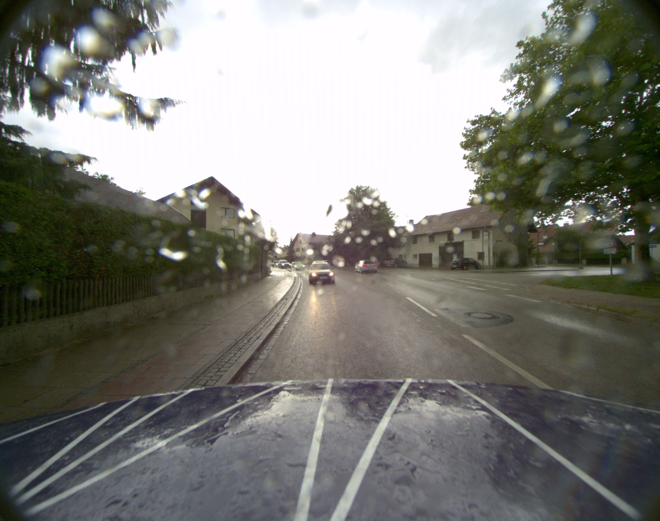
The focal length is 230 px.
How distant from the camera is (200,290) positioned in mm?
8377

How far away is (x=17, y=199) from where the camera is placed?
11.2 ft

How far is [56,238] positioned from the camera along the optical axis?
3779 millimetres

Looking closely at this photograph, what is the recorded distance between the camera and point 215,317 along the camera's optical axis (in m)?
6.48

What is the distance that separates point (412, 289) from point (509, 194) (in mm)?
5695

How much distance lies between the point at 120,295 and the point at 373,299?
7724mm

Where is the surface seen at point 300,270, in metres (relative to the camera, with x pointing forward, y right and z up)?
(37.70, -4.95, -1.18)

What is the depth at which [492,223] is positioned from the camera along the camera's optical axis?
2744cm

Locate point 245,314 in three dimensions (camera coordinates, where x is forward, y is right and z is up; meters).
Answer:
(6.93, -2.57, -1.54)

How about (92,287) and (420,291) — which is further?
(420,291)

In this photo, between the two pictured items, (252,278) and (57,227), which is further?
(252,278)

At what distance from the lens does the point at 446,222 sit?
3447 cm

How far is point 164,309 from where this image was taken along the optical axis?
20.9 feet

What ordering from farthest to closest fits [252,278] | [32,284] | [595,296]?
1. [252,278]
2. [595,296]
3. [32,284]

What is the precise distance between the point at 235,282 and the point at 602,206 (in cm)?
1921

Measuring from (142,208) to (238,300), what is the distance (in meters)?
6.23

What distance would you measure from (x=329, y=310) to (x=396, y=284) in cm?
789

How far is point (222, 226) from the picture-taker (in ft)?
105

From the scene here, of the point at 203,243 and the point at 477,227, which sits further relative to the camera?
the point at 477,227

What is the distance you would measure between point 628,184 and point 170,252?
13751 mm

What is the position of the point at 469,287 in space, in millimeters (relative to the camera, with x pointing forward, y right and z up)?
(12076, 7199, -1261)

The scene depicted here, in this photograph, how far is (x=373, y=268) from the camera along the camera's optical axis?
935 inches

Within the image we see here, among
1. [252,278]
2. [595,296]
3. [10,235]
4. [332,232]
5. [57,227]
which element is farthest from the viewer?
[332,232]
